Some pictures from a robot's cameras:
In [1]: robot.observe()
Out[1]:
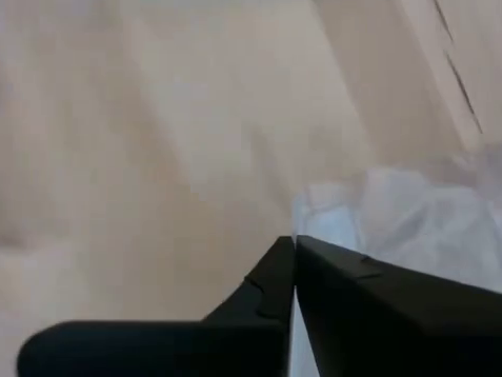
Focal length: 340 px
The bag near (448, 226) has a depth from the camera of 16 cm.
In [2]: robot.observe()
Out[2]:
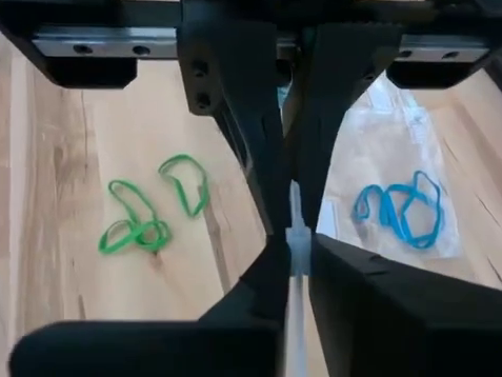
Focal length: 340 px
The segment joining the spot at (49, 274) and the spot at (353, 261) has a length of 31 cm.
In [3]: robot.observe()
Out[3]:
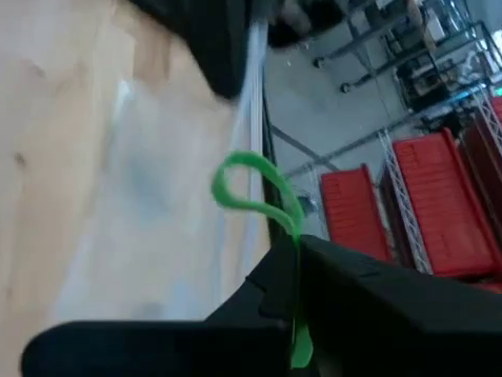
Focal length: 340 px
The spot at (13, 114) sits 29 cm from the camera.
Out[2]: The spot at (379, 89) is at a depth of 38 cm.
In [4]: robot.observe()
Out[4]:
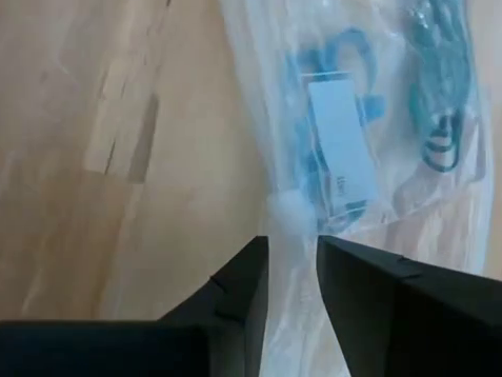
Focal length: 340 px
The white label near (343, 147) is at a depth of 14 cm.
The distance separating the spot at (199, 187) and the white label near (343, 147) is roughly 7 cm.
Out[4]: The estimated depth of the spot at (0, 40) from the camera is 9 cm.
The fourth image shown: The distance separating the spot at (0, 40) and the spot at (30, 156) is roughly 3 cm.
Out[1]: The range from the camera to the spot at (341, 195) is 16 cm.
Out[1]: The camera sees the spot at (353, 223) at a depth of 16 cm.
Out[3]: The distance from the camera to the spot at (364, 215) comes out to 136 cm.
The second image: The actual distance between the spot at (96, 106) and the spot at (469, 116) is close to 41 cm.
